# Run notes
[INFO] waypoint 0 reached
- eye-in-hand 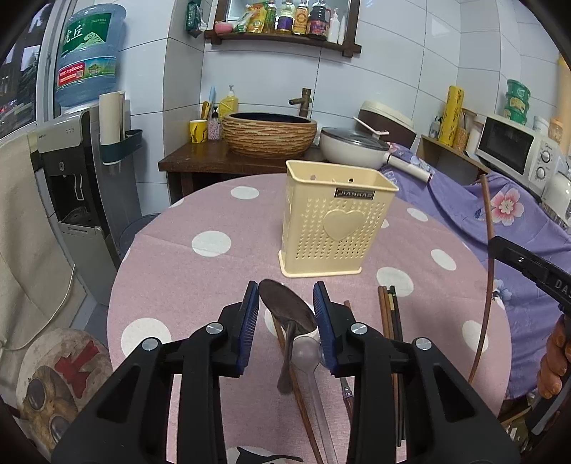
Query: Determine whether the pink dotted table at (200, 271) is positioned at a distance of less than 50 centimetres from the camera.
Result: Yes.
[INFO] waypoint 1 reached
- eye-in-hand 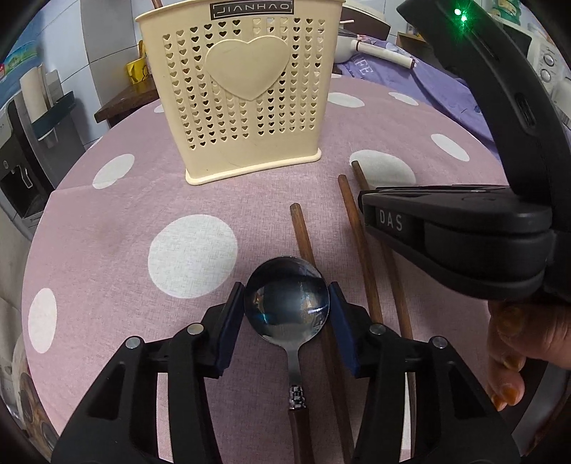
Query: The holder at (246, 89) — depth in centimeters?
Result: 13.0 centimetres.
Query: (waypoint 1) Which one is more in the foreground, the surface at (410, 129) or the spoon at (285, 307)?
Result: The spoon at (285, 307).
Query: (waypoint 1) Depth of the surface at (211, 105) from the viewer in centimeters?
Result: 13.3 centimetres.
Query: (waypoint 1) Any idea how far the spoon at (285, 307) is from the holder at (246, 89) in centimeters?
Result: 14.1 centimetres.
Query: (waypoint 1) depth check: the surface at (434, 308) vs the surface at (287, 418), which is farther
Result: The surface at (434, 308).
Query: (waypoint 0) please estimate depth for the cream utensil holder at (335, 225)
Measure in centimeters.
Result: 27.2 centimetres.
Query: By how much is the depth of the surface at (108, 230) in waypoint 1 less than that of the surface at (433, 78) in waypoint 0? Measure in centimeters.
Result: 68.3 centimetres.
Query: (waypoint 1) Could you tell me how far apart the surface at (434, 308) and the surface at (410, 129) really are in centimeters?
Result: 27.0 centimetres.
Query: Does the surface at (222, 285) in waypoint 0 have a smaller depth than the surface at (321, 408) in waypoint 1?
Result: No.
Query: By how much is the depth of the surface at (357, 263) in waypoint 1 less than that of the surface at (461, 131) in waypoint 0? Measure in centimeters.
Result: 67.3 centimetres.
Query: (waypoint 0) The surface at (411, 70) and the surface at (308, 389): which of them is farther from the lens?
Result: The surface at (411, 70).
